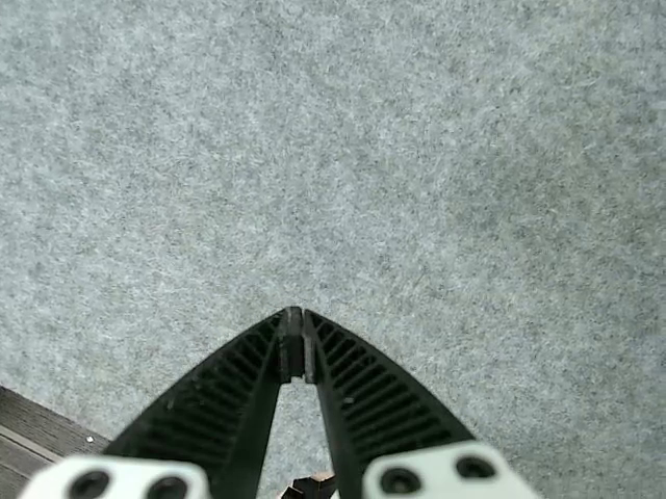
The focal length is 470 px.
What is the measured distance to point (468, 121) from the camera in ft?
0.752

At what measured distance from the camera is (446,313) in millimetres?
253

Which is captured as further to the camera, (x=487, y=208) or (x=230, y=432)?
(x=487, y=208)

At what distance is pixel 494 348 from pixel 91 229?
0.226 m

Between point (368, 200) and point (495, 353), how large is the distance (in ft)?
0.359

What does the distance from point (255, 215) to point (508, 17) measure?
15.2 centimetres

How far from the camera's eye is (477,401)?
26.5cm

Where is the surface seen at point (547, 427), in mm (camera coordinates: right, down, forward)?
(127, 102, 266)

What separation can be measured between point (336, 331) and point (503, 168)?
15.6 cm

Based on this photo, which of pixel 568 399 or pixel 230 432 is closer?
pixel 230 432

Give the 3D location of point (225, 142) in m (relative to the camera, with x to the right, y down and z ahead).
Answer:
(-0.048, -0.051, 0.238)

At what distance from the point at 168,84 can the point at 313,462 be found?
222 millimetres

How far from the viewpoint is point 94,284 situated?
0.262 m

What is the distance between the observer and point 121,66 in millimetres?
232

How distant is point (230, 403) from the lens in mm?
93

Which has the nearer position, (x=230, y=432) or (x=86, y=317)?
(x=230, y=432)

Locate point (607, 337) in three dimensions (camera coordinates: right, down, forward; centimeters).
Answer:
(15.2, 4.9, 25.2)

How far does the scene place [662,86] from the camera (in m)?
0.220

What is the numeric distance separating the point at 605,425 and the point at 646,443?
0.090 ft

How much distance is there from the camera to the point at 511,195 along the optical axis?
0.778 feet

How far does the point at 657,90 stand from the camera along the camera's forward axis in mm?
221
